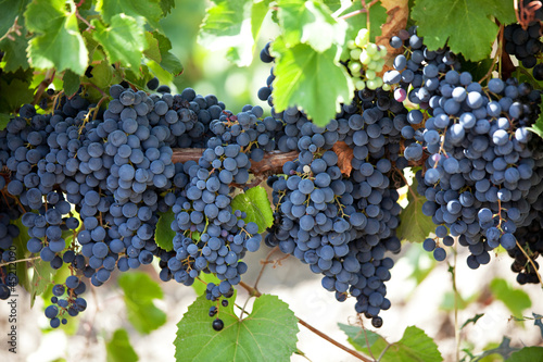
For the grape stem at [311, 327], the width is 0.4 centimetres.
